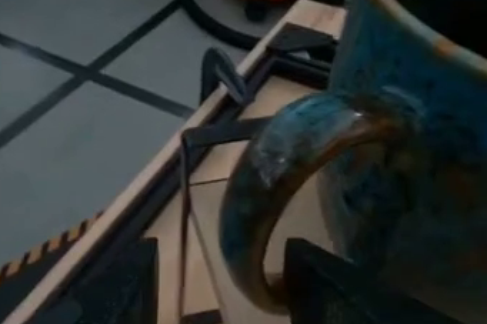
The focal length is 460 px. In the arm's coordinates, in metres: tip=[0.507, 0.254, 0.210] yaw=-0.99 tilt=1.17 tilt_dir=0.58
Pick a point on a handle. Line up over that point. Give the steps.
Handle: at (329, 122)
Where the gripper would land: (229, 263)
Error right in the picture: about 0.017 m
Error up in the picture: about 0.007 m
Picture right, in the arm's axes = (cos(yaw), sin(yaw)) = (cos(-0.99), sin(-0.99)) = (0.549, -0.836)
Picture up, in the arm's axes = (-sin(yaw), cos(yaw)) = (0.836, 0.549)
Move = error right * picture right + error up * picture up = 0.017 * (0.549, -0.836) + 0.007 * (0.836, 0.549) = (0.015, -0.010) m
Target = tip + move = (0.507, 0.254) + (0.015, -0.010) = (0.522, 0.244) m
Length of the move = sqrt(0.015^2 + (-0.010)^2) = 0.018 m
Lined up to begin with (within 0.02 m)? 0.018 < 0.02, so yes
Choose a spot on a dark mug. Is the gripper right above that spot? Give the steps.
Dark mug: at (467, 134)
Where the gripper would land: (229, 263)
Error right in the picture: about 0.041 m
Error up in the picture: about 0.001 m
Picture right, in the arm's axes = (cos(yaw), sin(yaw)) = (cos(-0.99), sin(-0.99)) = (0.549, -0.836)
Picture up, in the arm's axes = (-sin(yaw), cos(yaw)) = (0.836, 0.549)
Move = error right * picture right + error up * picture up = 0.041 * (0.549, -0.836) + 0.001 * (0.836, 0.549) = (0.023, -0.034) m
Target = tip + move = (0.507, 0.254) + (0.023, -0.034) = (0.530, 0.220) m
Length of the move = sqrt(0.023^2 + (-0.034)^2) = 0.041 m
Lined up (within 0.02 m)? 0.041 >= 0.02, so no
